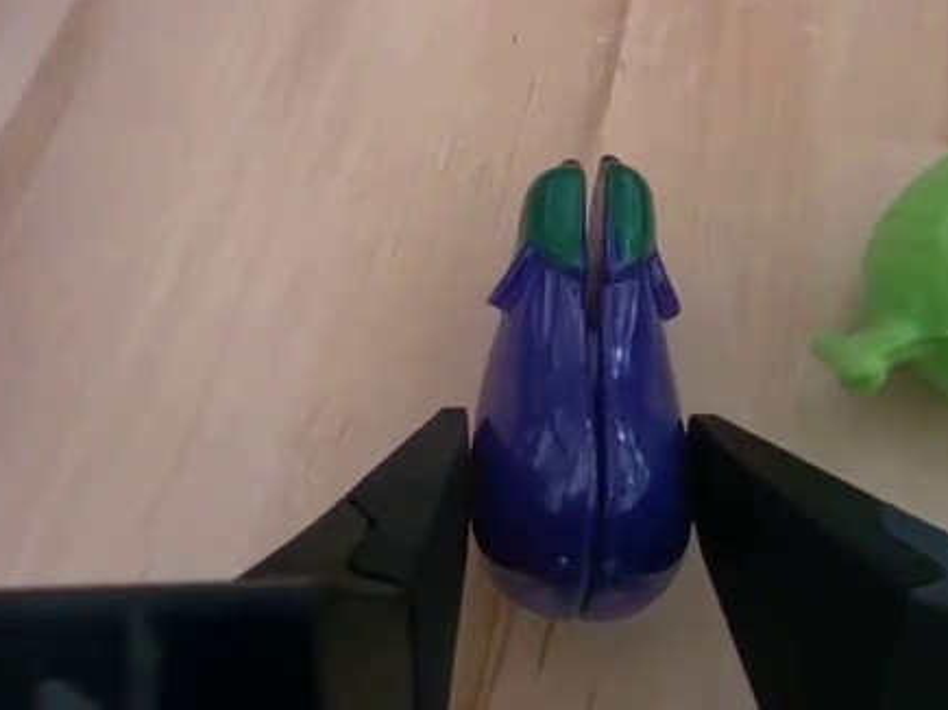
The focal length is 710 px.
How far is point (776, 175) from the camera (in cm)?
14.4
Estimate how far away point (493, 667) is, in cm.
11.6
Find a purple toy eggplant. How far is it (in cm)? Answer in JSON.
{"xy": [580, 506], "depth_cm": 9.4}
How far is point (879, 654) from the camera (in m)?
0.06
